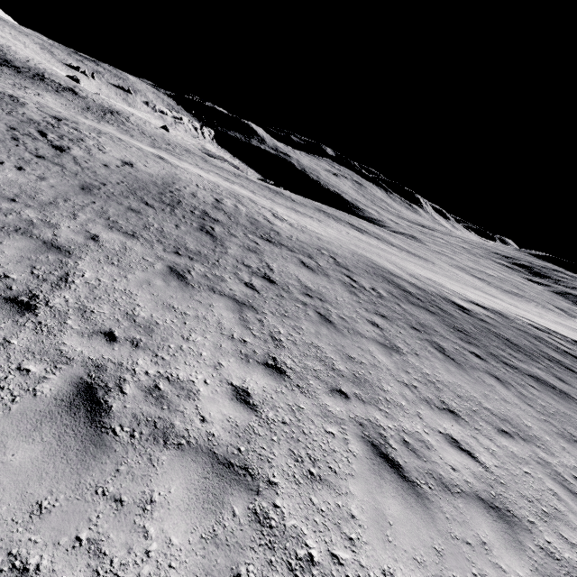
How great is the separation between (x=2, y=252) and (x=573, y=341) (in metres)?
27.1

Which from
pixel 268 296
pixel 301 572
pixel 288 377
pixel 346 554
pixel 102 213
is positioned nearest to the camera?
pixel 301 572

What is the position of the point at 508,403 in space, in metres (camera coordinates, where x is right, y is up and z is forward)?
(5.92, -3.09, 7.75)

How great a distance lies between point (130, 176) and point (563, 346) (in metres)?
24.1

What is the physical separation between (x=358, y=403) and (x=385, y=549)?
2.35 metres

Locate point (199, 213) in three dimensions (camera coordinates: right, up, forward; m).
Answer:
(-3.82, 3.24, 12.42)

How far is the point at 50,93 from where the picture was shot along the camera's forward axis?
49.8 meters

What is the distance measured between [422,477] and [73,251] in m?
7.81

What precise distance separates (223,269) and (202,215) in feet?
15.9

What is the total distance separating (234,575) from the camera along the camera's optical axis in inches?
97.7

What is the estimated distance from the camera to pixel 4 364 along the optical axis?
11.3 feet

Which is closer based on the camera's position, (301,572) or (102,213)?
(301,572)

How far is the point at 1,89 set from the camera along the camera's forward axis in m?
19.1

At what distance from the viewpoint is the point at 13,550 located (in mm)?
2146

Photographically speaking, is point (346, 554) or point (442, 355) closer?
point (346, 554)

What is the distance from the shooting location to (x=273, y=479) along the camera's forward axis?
11.2 feet

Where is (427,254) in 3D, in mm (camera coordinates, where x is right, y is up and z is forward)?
(28712, 6969, 59469)

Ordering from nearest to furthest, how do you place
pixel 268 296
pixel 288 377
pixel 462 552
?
pixel 462 552, pixel 288 377, pixel 268 296

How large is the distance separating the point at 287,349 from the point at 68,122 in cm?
2268

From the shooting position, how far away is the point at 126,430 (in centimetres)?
327

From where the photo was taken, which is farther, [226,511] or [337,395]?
[337,395]

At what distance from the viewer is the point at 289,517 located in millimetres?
3088

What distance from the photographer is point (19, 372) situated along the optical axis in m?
3.41
